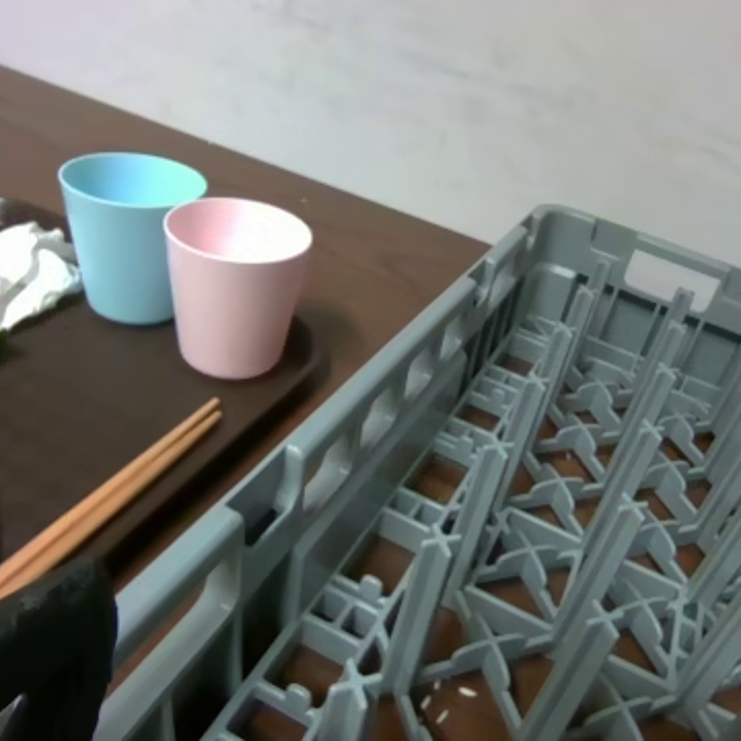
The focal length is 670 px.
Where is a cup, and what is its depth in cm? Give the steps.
Position in the image: (126, 188)
Edges: (97, 312), (139, 155)
Size in the image = sqrt((139 - 97)^2 + (312 - 155)^2) = 163 px
Actual size: about 9.7 cm
Distance = focal length * actual size / size in the image = 670 * 9.7 / 163 = 39.9 cm
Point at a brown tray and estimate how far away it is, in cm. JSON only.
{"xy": [7, 433], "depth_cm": 31.2}
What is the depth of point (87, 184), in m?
0.38
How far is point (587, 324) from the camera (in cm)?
46.8
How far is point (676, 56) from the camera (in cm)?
51.1
